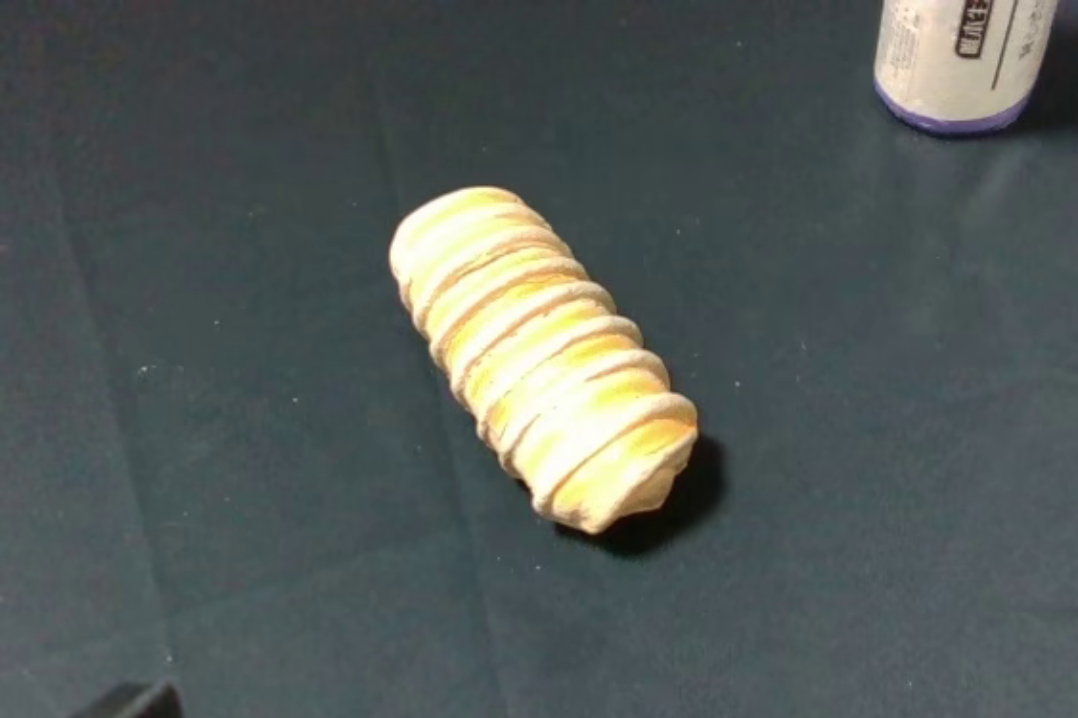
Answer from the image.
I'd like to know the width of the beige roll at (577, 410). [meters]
0.063 m
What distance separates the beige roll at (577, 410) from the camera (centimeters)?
35.9 cm
